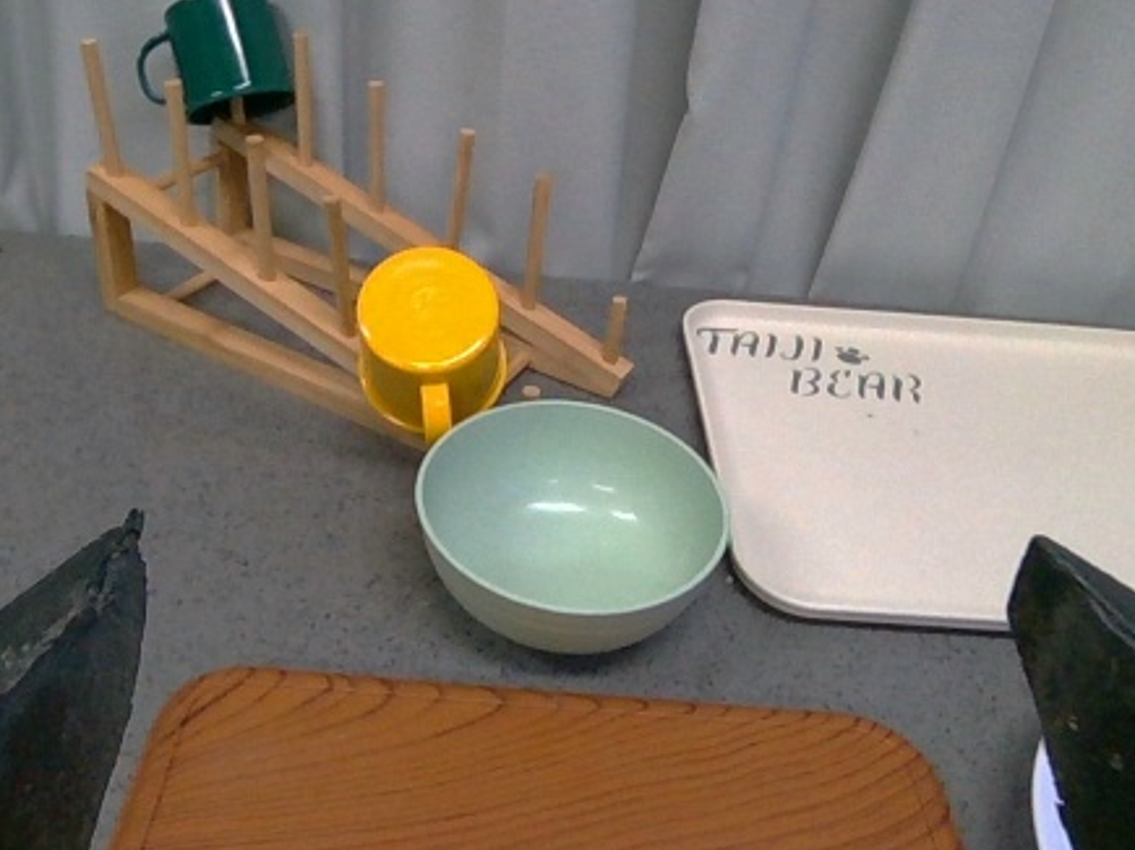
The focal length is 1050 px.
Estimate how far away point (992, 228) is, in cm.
70.4
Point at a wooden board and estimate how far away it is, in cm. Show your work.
Location: (528, 830)
Endpoints: (118, 827), (956, 827)
Span in pixels = 956 - 118 = 838 px
Actual span: about 30.7 cm
Distance from the camera = focal length * actual span / span in pixels = 1050 * 30.7 / 838 = 38.5 cm
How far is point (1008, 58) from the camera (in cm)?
62.9
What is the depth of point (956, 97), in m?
0.643
